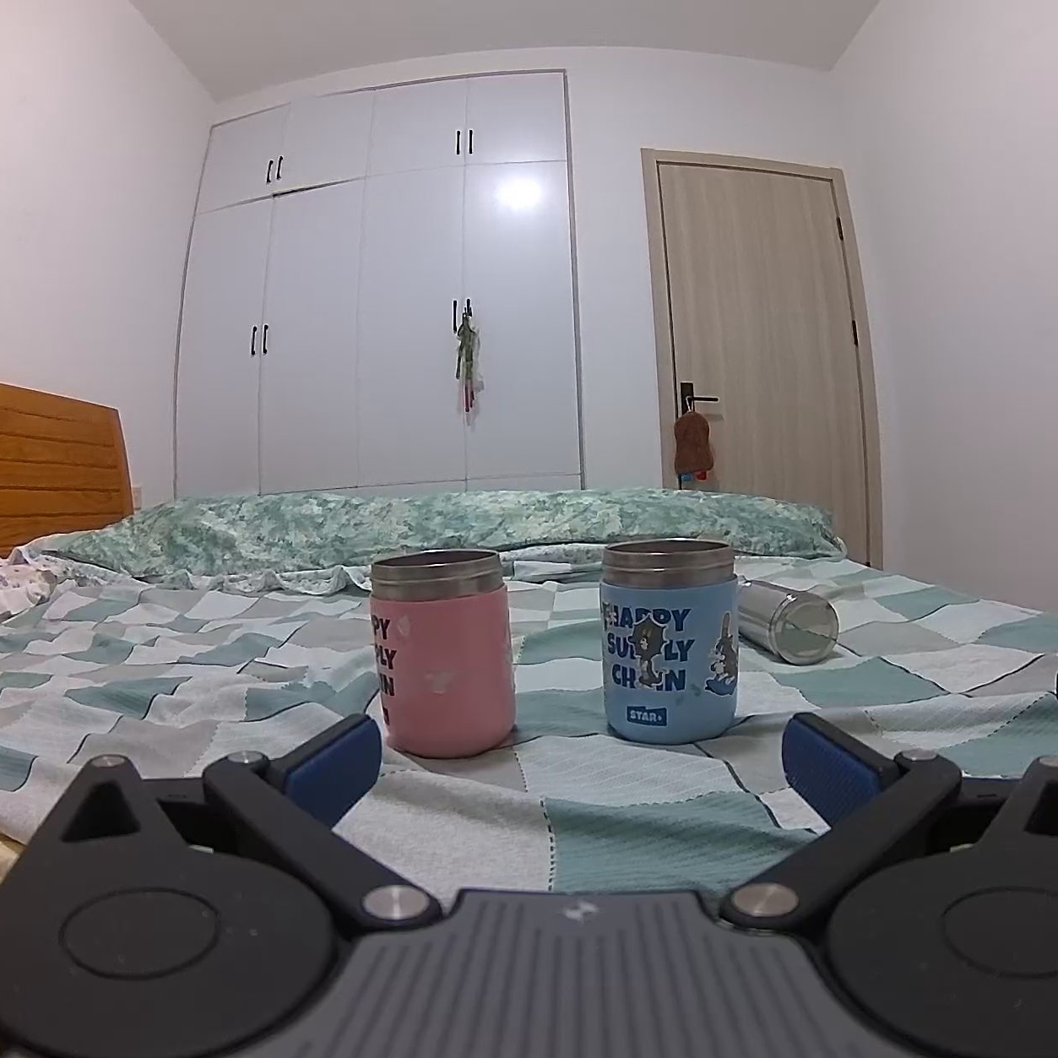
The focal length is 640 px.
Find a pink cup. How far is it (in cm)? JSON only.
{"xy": [438, 607], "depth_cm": 33.8}
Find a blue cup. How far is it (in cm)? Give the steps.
Location: (668, 596)
Edge pixels: (603, 644), (736, 639)
Apparent size = sqrt((736 - 603)^2 + (644 - 639)^2) = 133 px
Real size: about 7.8 cm
Depth = focal length * real size / apparent size = 640 * 7.8 / 133 = 37.5 cm
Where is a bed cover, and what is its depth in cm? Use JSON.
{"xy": [925, 684], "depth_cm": 40.8}
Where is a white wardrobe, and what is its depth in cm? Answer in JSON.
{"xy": [354, 219], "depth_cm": 224.6}
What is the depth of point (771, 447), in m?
2.41
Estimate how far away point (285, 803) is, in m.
0.08
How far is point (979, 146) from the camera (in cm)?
144.7
